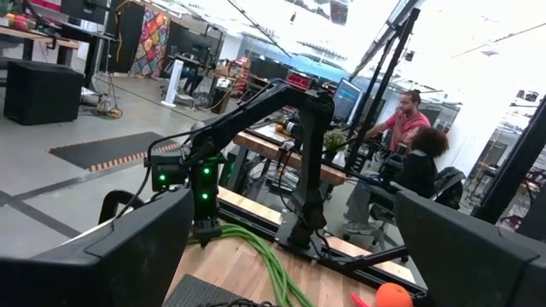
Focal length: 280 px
Please estimate how far the spot at pixel column 227, row 20 lies from the table seen at column 331, row 174. Use m.
4.79m
Please estimate how far the spot at pixel column 240, row 201 lies from the spot at pixel column 417, row 252. Use m.
0.80m
Please estimate how far the spot at pixel column 90, row 198 lies from the spot at pixel column 359, row 240. Use m.
2.25m
Please estimate how far the spot at pixel column 214, row 183 lies from the spot at pixel column 381, row 239. Use m.
2.43m
In this picture, how far from the camera is the spot at pixel column 381, row 239 in m?
2.58m
